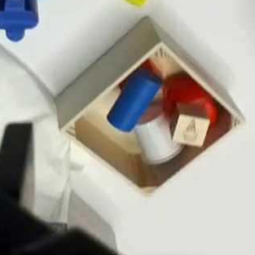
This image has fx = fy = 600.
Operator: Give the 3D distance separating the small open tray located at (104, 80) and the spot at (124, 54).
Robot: Best guess: 3.2 centimetres.
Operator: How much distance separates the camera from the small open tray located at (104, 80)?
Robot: Roughly 57.1 centimetres.
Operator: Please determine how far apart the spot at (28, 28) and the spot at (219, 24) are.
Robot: Approximately 19.9 centimetres.
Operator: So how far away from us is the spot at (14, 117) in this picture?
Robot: Maybe 60.2 centimetres.
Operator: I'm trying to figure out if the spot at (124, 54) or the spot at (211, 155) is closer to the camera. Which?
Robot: That would be the spot at (124, 54).
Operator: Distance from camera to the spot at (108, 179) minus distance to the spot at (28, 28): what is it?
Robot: 16.6 centimetres, approximately.
